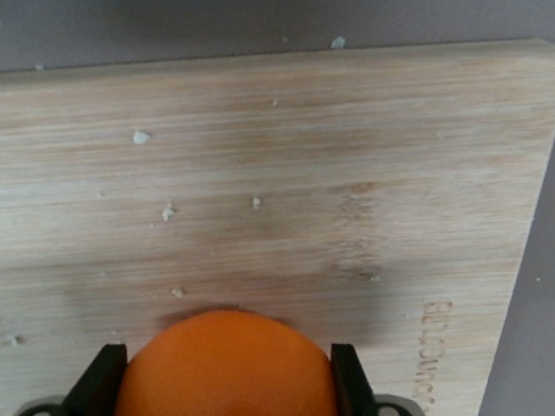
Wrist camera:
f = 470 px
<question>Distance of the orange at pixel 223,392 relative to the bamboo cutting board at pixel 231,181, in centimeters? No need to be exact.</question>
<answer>6 cm.</answer>
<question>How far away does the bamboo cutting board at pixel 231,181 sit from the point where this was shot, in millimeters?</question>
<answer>134 mm.</answer>
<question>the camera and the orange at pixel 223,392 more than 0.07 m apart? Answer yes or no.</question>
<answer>Yes.</answer>
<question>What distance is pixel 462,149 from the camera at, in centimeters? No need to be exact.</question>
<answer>13 cm.</answer>
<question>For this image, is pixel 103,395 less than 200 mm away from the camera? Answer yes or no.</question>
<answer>Yes.</answer>
